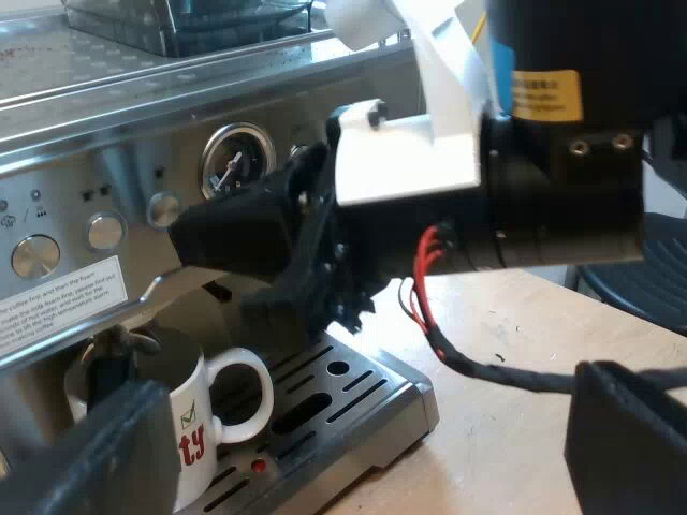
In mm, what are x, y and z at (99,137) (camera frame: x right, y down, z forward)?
(-103, -55, 267)

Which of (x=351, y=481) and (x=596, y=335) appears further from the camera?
(x=596, y=335)

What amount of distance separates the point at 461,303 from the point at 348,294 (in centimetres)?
50.4

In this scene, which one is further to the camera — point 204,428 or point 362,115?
point 204,428

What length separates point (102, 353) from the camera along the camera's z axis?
1.086 feet

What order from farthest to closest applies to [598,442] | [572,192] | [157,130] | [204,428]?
[204,428] > [157,130] > [572,192] > [598,442]

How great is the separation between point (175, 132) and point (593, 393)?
0.766ft

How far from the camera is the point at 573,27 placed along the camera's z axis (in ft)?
0.594

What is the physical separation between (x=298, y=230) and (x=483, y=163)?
72 millimetres

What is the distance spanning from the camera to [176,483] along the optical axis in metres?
0.120

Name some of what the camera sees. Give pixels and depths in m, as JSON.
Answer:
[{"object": "brushed-steel espresso machine", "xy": [118, 150], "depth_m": 0.275}, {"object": "white ceramic mug", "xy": [204, 413], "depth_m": 0.409}, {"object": "round pressure gauge", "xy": [236, 161], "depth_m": 0.324}, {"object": "pale wooden table", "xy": [516, 353], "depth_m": 0.649}]

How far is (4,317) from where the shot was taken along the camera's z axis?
0.265m

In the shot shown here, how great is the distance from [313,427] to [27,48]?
0.307m

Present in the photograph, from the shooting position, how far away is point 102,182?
27.5 cm

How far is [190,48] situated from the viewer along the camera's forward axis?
0.351 meters

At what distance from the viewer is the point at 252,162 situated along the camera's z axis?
332mm

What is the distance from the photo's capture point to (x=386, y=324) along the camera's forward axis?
2.264 feet

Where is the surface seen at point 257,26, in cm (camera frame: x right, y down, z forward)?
(-5.5, -14.3, 37.8)
